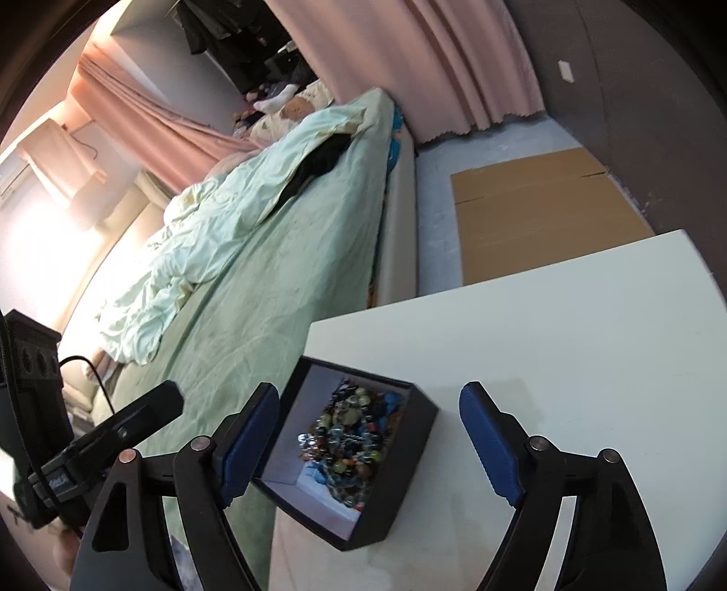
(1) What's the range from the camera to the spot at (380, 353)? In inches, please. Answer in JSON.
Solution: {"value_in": 10.2}
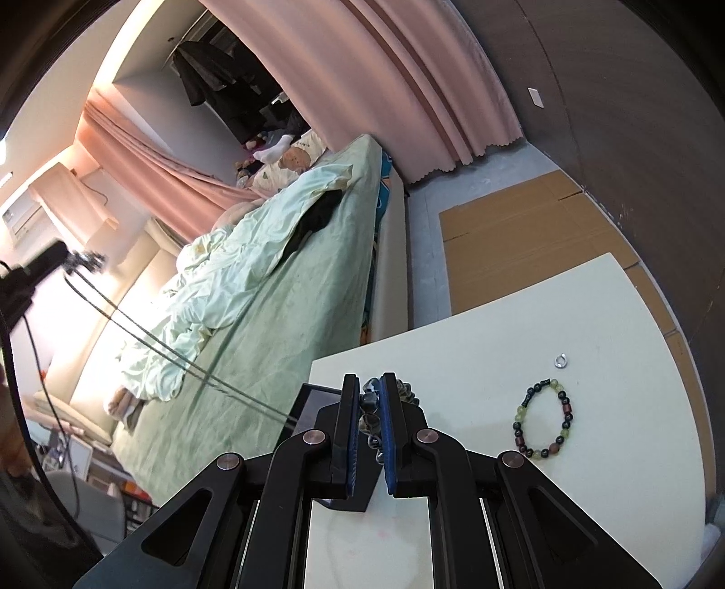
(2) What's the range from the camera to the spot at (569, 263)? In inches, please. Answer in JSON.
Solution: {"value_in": 28.0}
